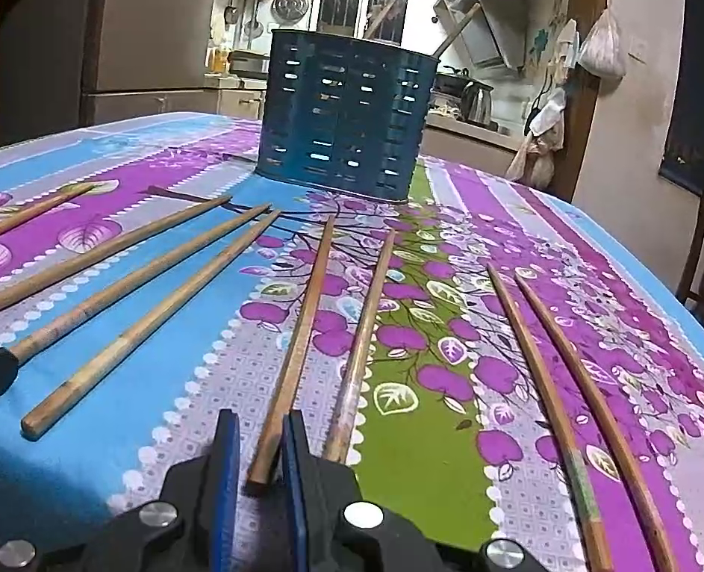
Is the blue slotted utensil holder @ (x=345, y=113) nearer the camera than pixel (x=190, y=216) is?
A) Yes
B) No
B
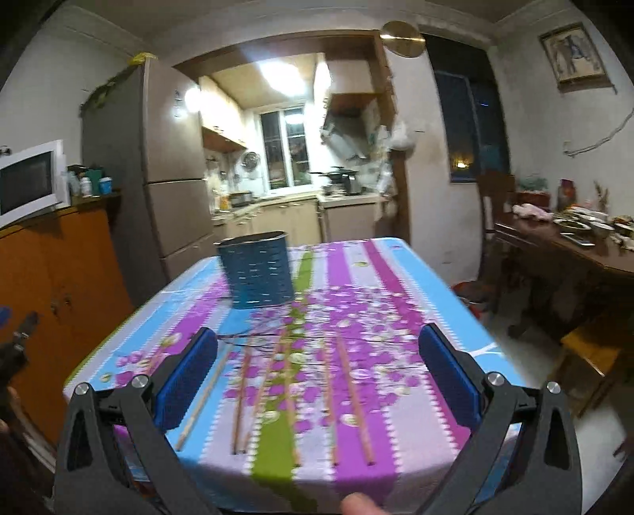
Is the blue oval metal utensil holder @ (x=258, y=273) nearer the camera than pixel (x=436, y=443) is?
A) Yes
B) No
B
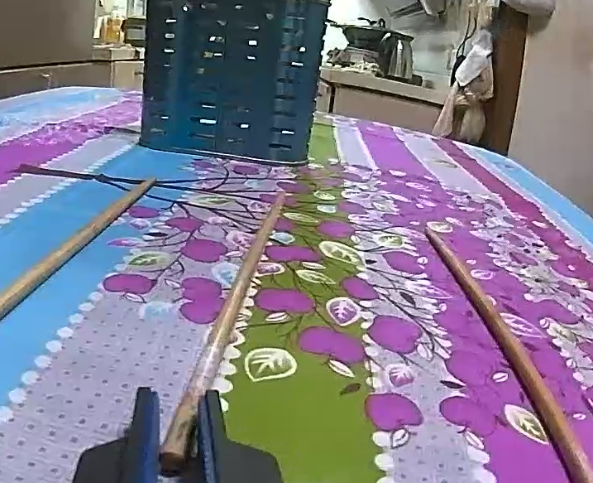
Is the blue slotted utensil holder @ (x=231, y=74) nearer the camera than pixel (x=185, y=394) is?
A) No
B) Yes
A
